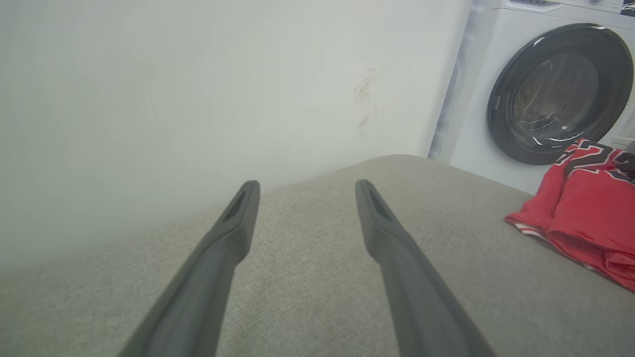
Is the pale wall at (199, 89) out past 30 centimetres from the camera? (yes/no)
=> Yes
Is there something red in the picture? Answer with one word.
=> Yes
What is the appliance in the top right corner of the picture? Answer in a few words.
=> A white washing machine.
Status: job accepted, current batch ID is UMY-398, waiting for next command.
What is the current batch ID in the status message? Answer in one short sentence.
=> The current batch ID is UMY-398.
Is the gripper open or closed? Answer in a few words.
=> The gripper is open.
